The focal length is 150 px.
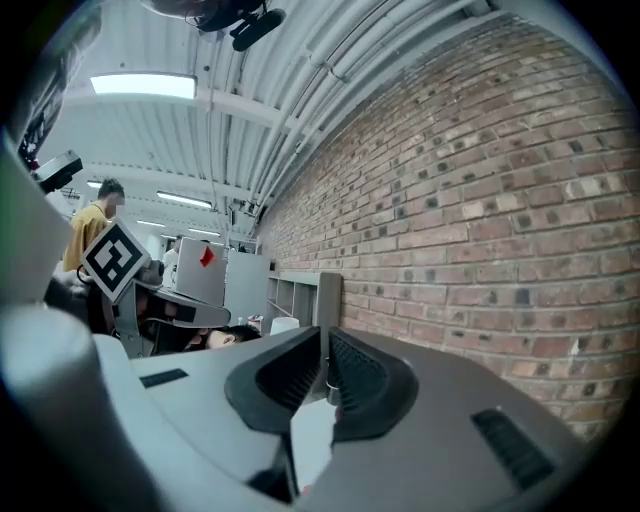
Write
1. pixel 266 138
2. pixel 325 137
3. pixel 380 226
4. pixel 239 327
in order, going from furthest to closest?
pixel 266 138 > pixel 325 137 > pixel 239 327 > pixel 380 226

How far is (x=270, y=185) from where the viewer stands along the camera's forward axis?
1.911 metres

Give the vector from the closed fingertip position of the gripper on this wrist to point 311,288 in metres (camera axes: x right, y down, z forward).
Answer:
(-0.073, 0.152, 0.802)

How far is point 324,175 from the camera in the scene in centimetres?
106.2

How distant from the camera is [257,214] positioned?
2.798 m

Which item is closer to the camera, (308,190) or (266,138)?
(308,190)

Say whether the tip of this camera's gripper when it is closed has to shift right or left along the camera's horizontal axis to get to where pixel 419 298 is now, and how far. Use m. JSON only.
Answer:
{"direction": "right", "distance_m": 0.303}

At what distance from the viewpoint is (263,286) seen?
1645 mm

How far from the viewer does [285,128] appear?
1170 mm

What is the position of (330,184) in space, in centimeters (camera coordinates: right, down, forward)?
(3.9, -47.6, 96.9)

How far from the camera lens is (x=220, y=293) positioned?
4.547 feet

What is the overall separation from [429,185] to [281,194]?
206.1 cm

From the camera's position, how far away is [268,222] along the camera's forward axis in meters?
2.571

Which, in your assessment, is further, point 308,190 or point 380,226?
point 308,190

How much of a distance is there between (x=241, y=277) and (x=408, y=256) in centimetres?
159.6

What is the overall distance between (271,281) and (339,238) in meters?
0.828

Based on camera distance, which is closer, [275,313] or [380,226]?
[380,226]

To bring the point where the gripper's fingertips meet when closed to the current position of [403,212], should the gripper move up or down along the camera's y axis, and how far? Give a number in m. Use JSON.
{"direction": "up", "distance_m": 0.208}

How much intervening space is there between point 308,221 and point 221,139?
1655 millimetres

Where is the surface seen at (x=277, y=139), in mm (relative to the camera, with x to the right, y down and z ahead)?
(-432, -1058, 1160)

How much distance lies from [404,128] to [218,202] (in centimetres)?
362.5

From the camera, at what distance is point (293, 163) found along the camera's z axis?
61.17 inches

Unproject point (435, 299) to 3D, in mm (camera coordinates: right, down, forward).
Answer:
(325, 131, 379)

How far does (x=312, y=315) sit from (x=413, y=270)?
660mm

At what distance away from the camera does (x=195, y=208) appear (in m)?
2.954

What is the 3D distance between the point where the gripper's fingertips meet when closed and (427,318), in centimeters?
44.4

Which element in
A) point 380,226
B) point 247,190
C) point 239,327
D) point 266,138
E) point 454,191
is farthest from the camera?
point 247,190
